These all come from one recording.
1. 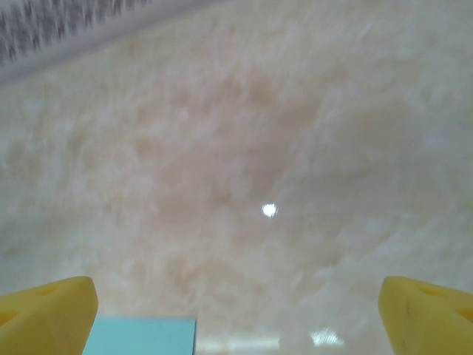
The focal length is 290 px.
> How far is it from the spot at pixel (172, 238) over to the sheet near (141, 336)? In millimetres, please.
A string stretched from the spot at pixel (172, 238) to the sheet near (141, 336) would measure 93 millimetres.
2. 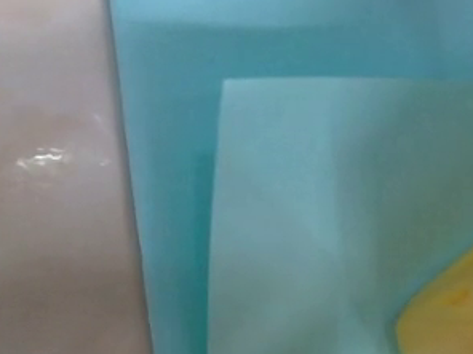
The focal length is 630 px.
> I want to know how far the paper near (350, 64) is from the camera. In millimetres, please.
The depth of the paper near (350, 64) is 93 millimetres.
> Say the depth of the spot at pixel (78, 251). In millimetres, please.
The spot at pixel (78, 251) has a depth from the camera of 74 millimetres.
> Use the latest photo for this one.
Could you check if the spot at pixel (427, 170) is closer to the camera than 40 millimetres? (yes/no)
no
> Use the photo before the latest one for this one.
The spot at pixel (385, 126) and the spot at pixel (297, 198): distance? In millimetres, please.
The segment joining the spot at pixel (385, 126) and the spot at pixel (297, 198) has a length of 107 millimetres.
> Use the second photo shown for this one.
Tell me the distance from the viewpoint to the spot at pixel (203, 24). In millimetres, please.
The camera's distance to the spot at pixel (203, 24) comes out to 82 millimetres.
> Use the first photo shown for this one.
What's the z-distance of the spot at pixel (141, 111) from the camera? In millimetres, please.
The distance between the lens and the spot at pixel (141, 111) is 395 millimetres.
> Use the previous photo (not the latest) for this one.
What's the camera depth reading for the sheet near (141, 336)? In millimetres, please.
In camera coordinates, the sheet near (141, 336) has a depth of 263 millimetres.
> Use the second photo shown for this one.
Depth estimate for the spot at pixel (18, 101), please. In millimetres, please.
The spot at pixel (18, 101) appears at a camera distance of 72 millimetres.
